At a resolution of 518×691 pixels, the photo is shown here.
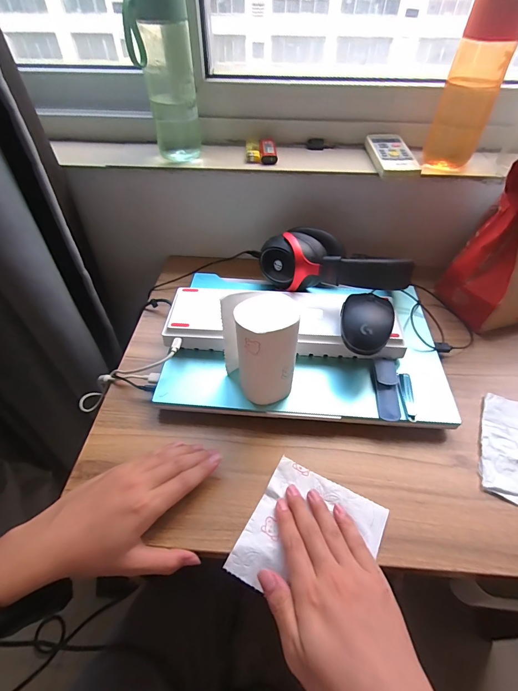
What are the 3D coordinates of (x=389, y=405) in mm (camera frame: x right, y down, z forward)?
(150, 69, 395)

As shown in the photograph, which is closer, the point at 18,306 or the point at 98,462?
the point at 98,462

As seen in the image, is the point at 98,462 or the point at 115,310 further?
the point at 115,310

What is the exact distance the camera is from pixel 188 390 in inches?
16.59

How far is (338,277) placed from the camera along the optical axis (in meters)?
0.439

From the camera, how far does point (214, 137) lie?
0.595 metres

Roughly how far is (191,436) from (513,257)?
46.8cm

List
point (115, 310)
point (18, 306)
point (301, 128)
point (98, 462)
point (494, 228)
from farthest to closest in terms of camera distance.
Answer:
point (115, 310) → point (301, 128) → point (18, 306) → point (494, 228) → point (98, 462)

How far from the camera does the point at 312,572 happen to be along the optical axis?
0.948 feet

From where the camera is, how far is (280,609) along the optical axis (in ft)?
0.917

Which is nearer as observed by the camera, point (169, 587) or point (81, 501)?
point (81, 501)

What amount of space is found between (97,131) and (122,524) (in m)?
0.820

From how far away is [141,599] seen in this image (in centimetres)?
47.8

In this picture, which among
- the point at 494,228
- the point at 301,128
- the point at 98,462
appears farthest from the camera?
the point at 301,128

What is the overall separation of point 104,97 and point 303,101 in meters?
0.361

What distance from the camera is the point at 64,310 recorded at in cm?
57.4

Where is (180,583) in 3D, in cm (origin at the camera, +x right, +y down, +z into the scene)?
(-11.2, 34.0, 48.9)

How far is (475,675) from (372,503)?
3.037 ft

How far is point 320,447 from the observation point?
38.9 centimetres

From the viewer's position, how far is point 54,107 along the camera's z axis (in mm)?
534

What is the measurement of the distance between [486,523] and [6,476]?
109.5 cm

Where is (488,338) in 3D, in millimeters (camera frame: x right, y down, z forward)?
(342, -10, 510)

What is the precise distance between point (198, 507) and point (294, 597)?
0.394ft
